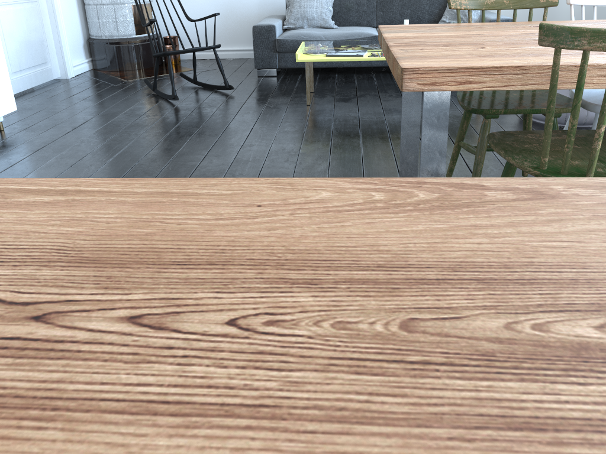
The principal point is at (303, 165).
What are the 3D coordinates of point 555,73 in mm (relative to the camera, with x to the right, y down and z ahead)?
(588, -214, 1214)

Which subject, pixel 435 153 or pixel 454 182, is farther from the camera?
pixel 435 153

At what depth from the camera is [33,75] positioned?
4.76 m

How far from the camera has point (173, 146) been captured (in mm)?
3065

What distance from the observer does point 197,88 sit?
457cm

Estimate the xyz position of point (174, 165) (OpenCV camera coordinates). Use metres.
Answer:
(-0.68, 0.00, 2.77)

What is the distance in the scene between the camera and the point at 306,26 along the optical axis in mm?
5218

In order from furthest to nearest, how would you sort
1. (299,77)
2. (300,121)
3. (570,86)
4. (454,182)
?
(299,77) → (300,121) → (570,86) → (454,182)

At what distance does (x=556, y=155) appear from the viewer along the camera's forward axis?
1.46 metres

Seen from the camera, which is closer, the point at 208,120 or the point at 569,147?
the point at 569,147

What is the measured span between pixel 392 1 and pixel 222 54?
2031 mm

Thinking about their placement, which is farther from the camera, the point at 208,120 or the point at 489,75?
the point at 208,120

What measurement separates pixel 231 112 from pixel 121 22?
7.83ft

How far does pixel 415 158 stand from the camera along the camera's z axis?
7.48ft

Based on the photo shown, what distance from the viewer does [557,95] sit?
2.11 meters

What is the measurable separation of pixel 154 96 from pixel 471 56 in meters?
3.39

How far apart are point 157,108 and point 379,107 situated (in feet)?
5.48

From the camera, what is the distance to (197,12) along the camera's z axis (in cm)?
594

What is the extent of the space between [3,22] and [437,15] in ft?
13.1

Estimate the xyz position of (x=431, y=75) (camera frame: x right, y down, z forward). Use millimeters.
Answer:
(320, -224, 1303)

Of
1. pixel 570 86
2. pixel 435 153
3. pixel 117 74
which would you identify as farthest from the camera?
pixel 117 74

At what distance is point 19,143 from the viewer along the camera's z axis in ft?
10.6

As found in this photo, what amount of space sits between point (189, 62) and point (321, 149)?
3.45 metres
